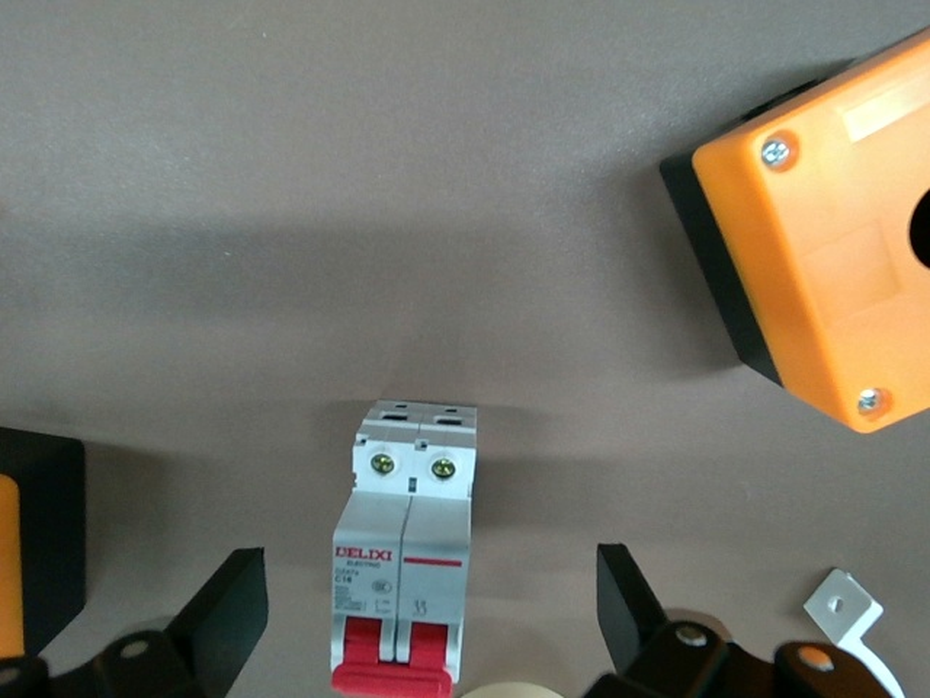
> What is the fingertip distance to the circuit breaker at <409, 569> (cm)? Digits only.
2.0
